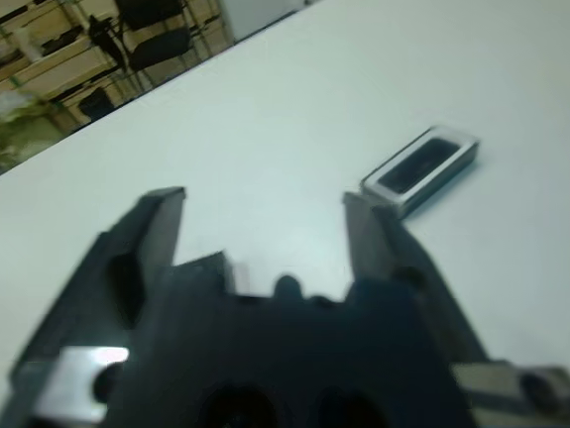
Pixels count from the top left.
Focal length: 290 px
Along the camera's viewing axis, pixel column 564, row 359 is 7.0 inches out.
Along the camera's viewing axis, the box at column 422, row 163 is 11.2 inches out.
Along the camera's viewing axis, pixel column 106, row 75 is 86.9 inches out.
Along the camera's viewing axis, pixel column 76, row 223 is 15.3 inches out.
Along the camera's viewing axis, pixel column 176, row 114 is 20.4 inches out.
